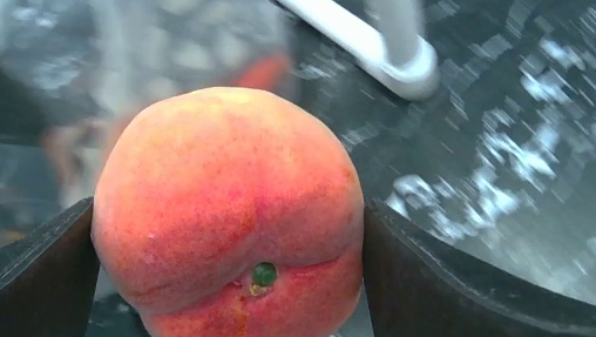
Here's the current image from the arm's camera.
point <508, 248> depth from viewpoint ... 14 inches
d(point <437, 160>, point <365, 126>) ... 2 inches
point <88, 249> camera range ... 5 inches
